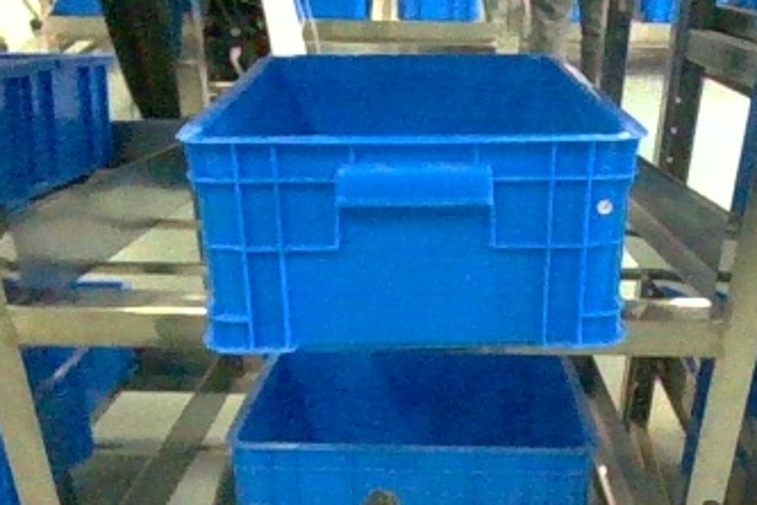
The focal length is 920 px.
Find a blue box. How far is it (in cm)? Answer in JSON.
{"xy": [492, 492], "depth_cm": 106.4}
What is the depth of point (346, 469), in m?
1.049
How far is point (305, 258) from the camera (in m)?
0.652
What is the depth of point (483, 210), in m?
0.641
